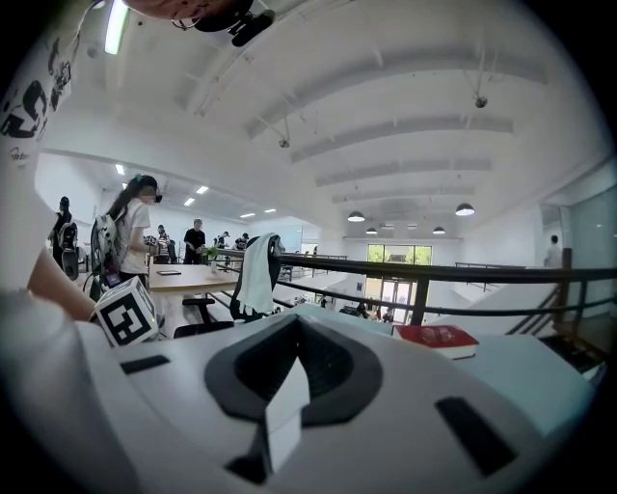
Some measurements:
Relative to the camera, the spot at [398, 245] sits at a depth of 565 cm.
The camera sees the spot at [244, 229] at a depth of 569 cm.
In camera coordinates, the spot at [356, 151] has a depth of 335 cm.
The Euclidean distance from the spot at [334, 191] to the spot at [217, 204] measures 450 cm.
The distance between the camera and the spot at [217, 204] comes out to 497 cm.
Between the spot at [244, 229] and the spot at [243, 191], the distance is 295 cm.
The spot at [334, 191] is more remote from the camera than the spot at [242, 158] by 253 cm.
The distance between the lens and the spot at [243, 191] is 299 cm.
